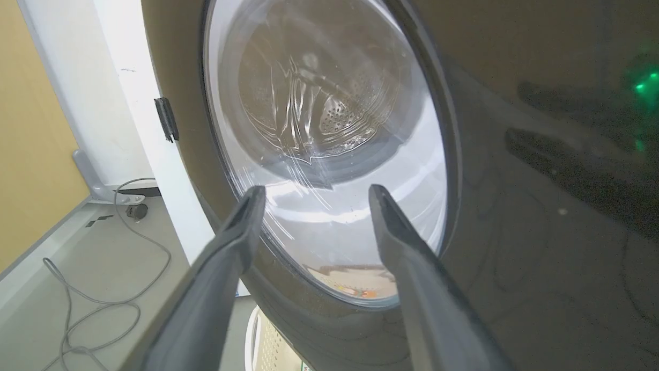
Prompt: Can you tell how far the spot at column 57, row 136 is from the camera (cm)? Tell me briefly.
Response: About 78.8 cm from the camera.

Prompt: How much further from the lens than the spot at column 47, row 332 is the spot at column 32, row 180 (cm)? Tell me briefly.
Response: About 13.4 cm further away.

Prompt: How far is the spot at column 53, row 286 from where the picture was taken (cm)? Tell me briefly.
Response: 68.8 cm, roughly.

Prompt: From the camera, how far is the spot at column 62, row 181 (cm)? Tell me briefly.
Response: 80.7 cm.

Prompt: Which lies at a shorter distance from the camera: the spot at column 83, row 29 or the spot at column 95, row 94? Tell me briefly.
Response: Should be the spot at column 83, row 29.

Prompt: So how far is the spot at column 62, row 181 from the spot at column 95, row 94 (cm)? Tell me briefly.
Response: Approximately 30.8 cm.

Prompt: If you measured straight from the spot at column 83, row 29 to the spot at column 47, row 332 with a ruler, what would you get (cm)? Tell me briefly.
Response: approx 83.5 cm

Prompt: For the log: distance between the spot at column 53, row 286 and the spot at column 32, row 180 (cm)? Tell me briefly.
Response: ~32.1 cm

